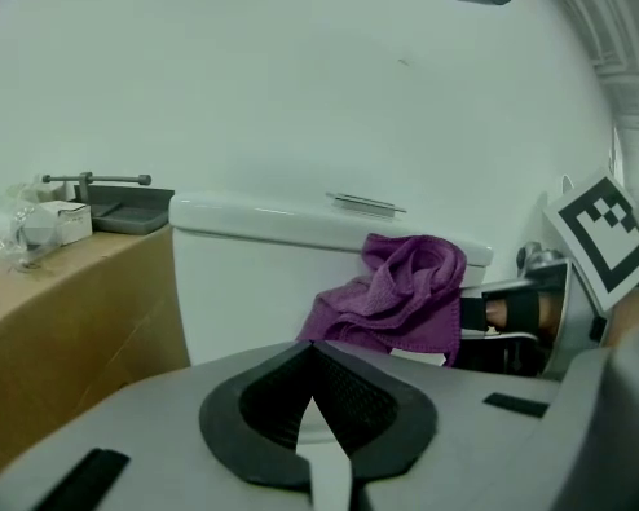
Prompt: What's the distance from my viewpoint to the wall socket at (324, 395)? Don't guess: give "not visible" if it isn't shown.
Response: not visible

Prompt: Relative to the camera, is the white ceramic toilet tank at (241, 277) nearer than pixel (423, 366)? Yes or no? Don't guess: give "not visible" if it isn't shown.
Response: no

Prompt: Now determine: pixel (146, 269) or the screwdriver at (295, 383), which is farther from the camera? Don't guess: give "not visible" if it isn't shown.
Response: not visible

